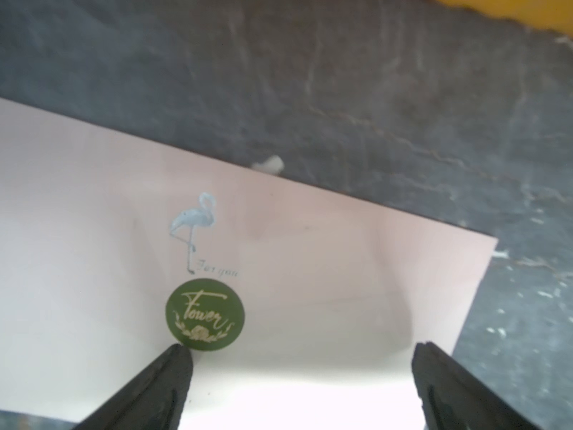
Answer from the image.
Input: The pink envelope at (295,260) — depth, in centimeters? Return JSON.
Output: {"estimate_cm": 9.3}
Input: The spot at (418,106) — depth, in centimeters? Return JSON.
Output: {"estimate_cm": 8.3}
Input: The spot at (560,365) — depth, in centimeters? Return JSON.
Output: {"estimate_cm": 11.0}
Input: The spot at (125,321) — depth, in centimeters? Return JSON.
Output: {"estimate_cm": 9.6}
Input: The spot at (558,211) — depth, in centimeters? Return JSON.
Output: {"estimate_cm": 9.3}
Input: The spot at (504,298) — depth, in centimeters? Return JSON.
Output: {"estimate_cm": 10.1}
